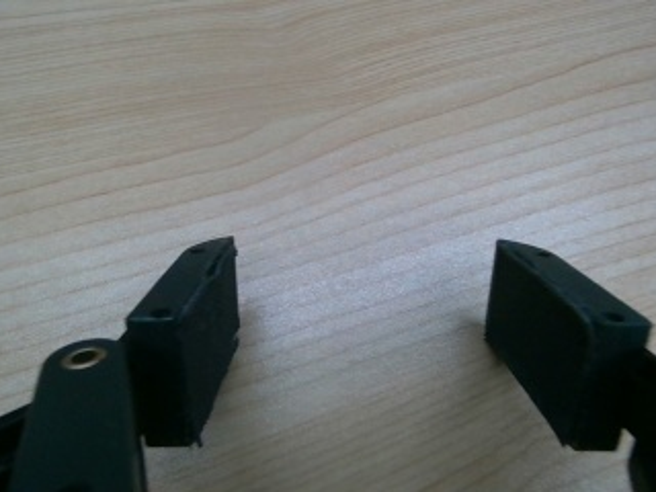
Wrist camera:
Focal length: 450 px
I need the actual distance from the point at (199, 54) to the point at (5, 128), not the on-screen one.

around 68 mm

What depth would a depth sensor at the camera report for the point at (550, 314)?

around 69 mm

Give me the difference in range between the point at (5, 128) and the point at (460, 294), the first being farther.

around 26 mm

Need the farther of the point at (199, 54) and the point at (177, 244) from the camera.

the point at (199, 54)

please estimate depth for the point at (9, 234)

around 119 mm

